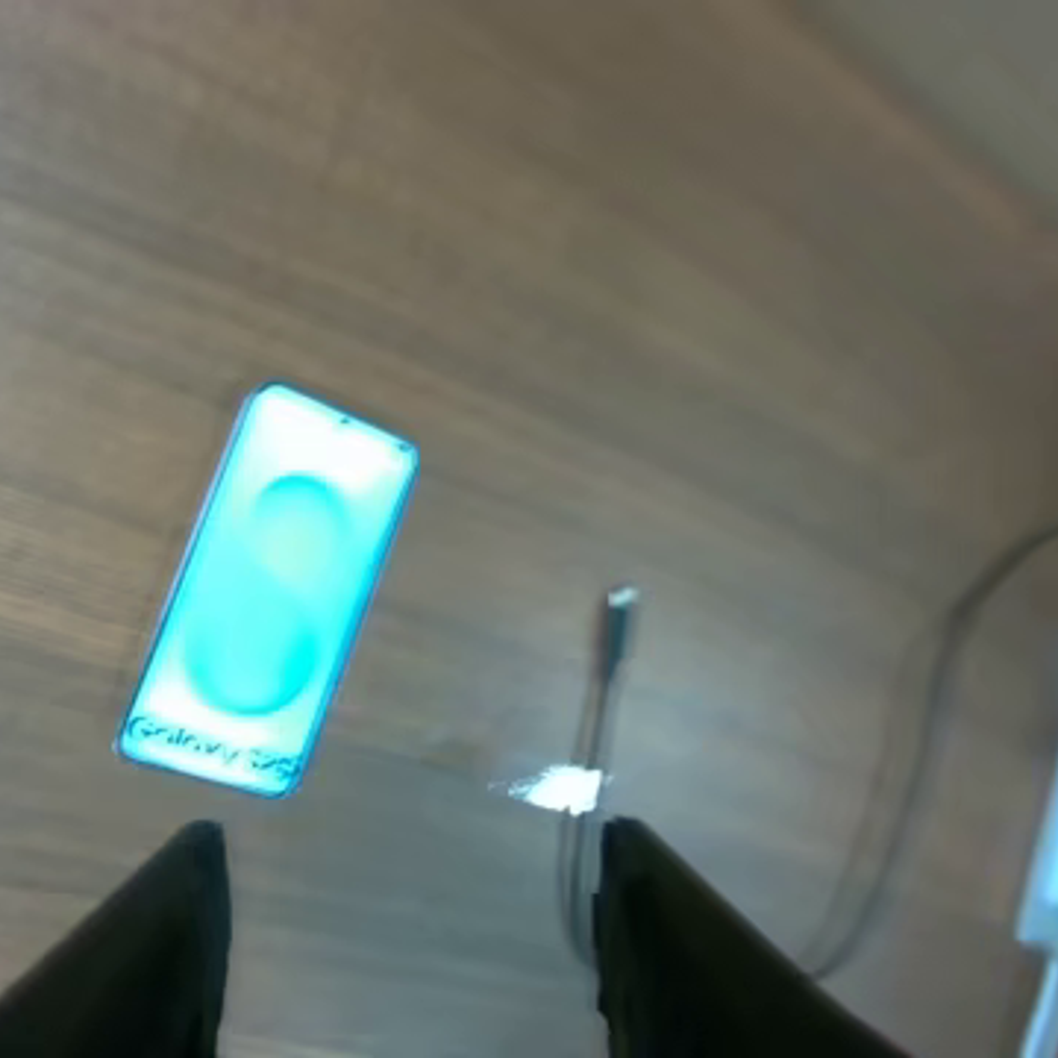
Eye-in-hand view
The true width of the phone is 71 mm.
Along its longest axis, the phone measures 147 mm.
